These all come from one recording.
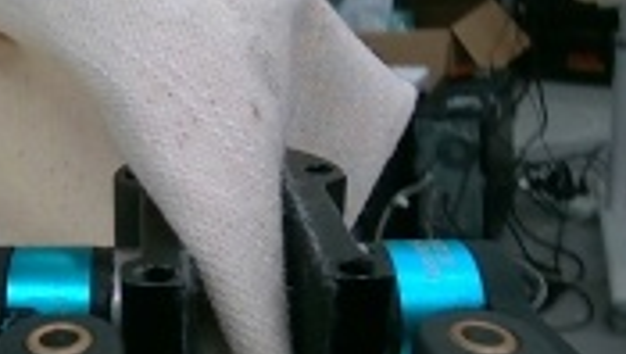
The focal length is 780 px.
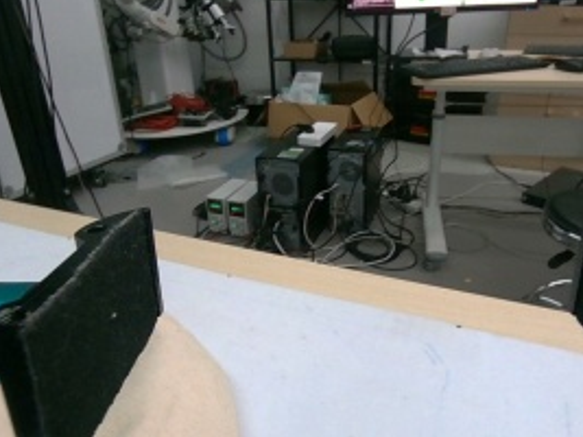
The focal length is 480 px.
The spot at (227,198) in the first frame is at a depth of 3.7 inches.
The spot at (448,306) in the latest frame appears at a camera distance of 15.6 inches.
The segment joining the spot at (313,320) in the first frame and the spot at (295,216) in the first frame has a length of 0.6 inches.
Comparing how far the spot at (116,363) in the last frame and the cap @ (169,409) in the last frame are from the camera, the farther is the cap @ (169,409) in the last frame.
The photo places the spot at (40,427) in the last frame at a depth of 2.5 inches.
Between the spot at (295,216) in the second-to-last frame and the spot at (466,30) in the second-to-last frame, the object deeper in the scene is the spot at (466,30) in the second-to-last frame.
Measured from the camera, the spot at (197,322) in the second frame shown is 14.8 inches away.
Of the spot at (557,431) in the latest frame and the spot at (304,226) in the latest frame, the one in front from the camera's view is the spot at (557,431) in the latest frame.
